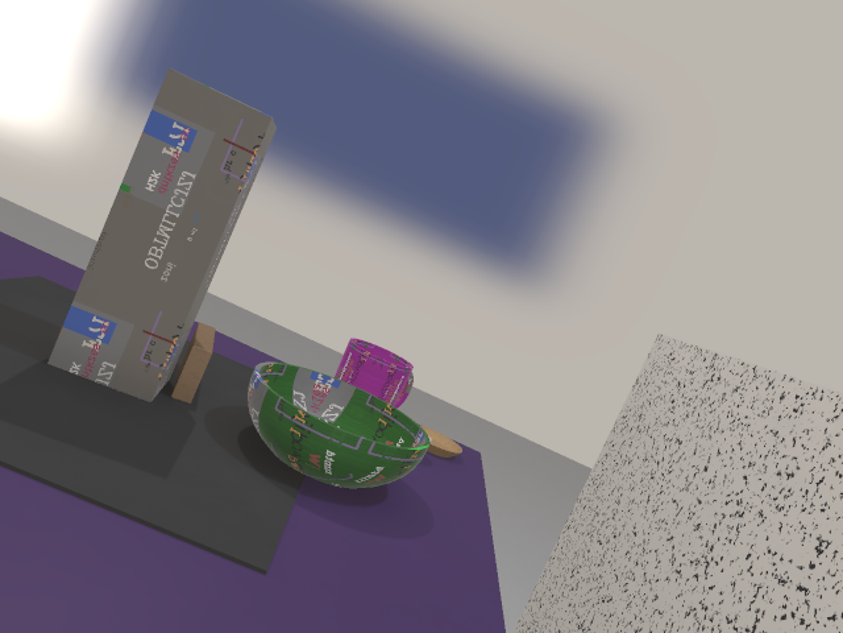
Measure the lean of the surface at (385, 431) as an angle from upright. Approx. 22°
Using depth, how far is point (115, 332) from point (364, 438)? Approx. 21.9 cm
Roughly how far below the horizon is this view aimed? Approx. 5°
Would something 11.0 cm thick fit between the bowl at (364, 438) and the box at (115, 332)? No
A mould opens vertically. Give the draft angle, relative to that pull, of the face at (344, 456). Approx. 16°
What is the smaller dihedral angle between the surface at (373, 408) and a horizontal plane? Approx. 83°
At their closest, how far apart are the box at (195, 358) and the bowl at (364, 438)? Approx. 4.0 cm
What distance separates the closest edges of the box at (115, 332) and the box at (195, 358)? Approx. 0.6 cm
